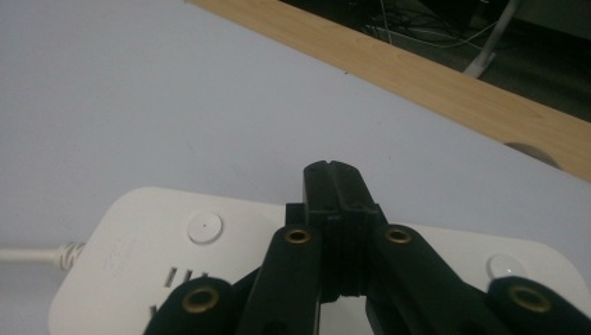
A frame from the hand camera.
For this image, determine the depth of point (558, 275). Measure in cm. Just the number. 12.3
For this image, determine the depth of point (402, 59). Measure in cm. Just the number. 30.5
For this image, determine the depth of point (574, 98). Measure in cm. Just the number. 133.9
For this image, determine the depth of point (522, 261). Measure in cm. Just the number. 12.6
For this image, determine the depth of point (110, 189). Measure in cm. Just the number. 18.0
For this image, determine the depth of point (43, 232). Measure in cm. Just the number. 16.2
